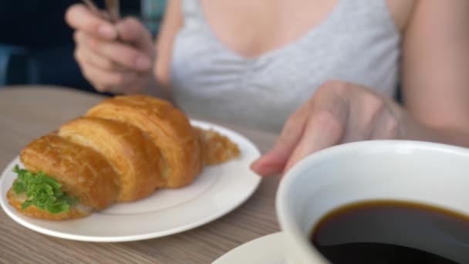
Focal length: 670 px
The real width of the croissant sandwich @ (113, 157) is roughly 2.7 inches.
The camera sees the croissant sandwich @ (113, 157) at a depth of 18.5 inches.
